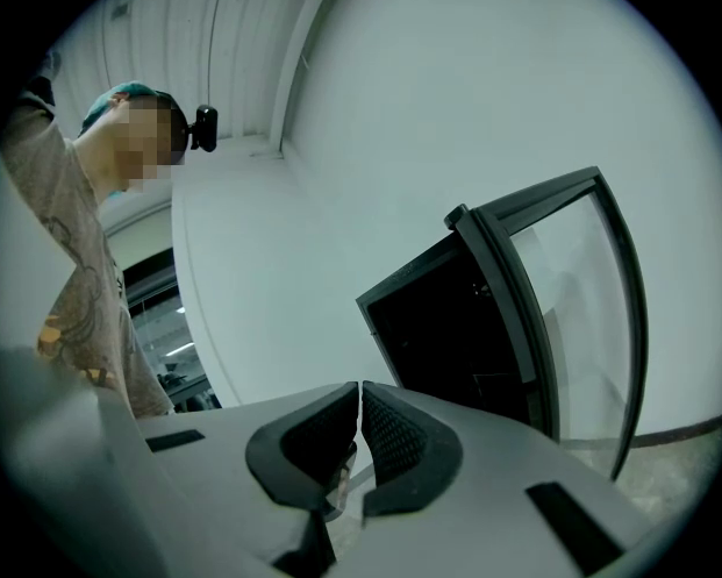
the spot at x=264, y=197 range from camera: 115.1 cm
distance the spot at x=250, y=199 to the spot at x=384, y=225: 101.5 cm
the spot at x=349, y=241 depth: 109.7 cm
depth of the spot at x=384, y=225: 88.0 cm
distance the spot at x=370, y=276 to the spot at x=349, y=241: 26.5 cm
